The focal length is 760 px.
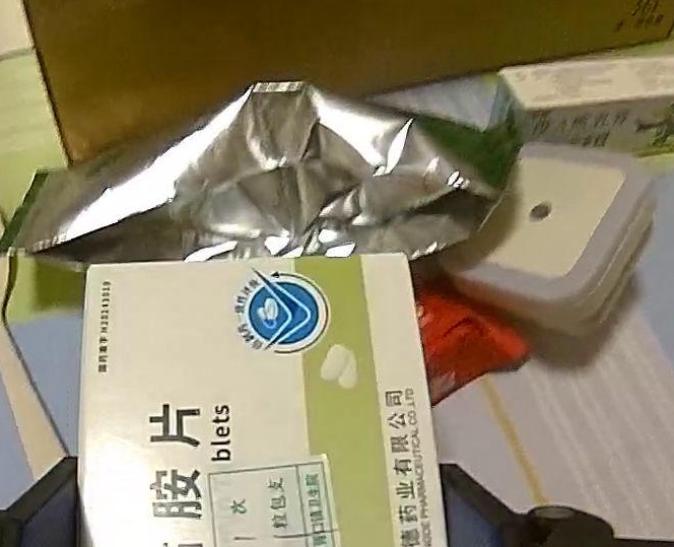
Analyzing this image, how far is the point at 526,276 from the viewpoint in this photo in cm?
23.7

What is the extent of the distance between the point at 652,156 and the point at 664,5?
10.1cm

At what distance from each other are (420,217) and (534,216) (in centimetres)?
3.9

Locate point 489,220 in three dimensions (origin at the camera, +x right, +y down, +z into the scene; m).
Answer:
(0.052, -0.018, 0.253)

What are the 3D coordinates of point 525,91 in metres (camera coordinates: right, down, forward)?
(0.076, -0.073, 0.293)

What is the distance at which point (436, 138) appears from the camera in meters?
0.244

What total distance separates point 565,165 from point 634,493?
11.3 centimetres

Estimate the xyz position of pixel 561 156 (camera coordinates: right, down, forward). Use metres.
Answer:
(0.079, -0.041, 0.256)

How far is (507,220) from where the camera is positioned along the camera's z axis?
9.87 inches

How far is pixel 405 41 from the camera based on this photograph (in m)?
0.318

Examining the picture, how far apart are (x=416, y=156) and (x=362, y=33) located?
93 millimetres

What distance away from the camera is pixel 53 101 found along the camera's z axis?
10.76 inches

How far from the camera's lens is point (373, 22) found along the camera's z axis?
303 millimetres

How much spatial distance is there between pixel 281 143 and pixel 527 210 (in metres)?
0.085

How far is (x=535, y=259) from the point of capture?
0.239m

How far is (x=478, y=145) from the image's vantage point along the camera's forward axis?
0.245 m

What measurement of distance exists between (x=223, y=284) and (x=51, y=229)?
12.8 cm

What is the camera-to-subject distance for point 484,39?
33.6 cm
